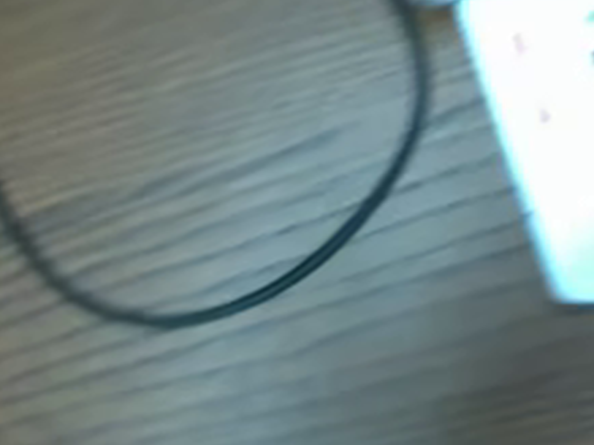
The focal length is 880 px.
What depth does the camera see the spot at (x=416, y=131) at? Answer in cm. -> ~31.7 cm
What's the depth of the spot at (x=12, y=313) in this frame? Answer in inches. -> ~13.1 in
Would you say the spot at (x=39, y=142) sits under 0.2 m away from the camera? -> no
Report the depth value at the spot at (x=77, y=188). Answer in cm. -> ~33.1 cm
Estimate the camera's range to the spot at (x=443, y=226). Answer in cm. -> ~31.4 cm
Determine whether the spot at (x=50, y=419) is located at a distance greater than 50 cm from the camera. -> no
